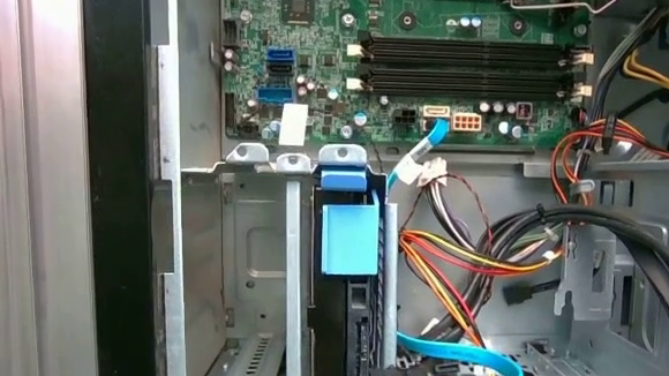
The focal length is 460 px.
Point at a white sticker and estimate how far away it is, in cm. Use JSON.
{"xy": [293, 125], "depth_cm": 24.5}
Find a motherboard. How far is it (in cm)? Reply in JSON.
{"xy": [405, 1], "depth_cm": 30.0}
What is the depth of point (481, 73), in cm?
30.1
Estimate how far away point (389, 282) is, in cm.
18.3
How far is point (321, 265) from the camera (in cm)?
17.4
